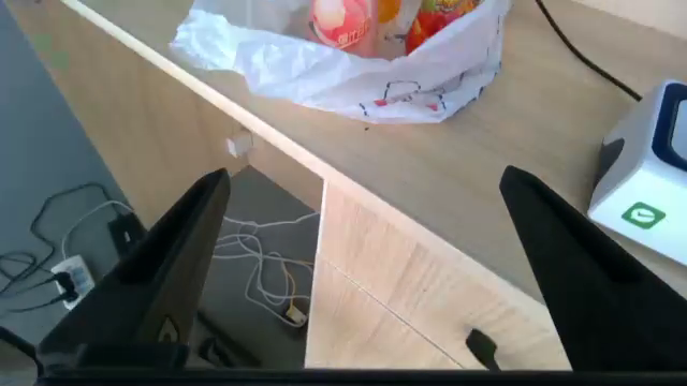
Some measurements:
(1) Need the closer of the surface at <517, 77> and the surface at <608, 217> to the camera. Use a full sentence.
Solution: Between the surface at <517, 77> and the surface at <608, 217>, the one closer to the camera is the surface at <608, 217>.
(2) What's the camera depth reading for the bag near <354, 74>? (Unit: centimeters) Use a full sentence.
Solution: In this image, the depth of the bag near <354, 74> is roughly 24.1 cm.
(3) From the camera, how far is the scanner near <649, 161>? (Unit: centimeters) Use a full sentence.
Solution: The z-distance from the camera to the scanner near <649, 161> is 21.6 cm.
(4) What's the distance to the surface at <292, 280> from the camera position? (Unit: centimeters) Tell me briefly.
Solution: The depth of the surface at <292, 280> is 113.8 cm.
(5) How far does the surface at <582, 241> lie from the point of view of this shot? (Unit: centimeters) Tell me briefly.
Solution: The scene depth at the surface at <582, 241> is 9.0 cm.
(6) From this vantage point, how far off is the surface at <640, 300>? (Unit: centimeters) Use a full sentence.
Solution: From where the picture was taken, the surface at <640, 300> is about 7.3 cm away.
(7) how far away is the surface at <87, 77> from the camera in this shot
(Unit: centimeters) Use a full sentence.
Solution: The camera sees the surface at <87, 77> at a depth of 86.1 cm.
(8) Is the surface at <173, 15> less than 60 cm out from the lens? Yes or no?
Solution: Yes
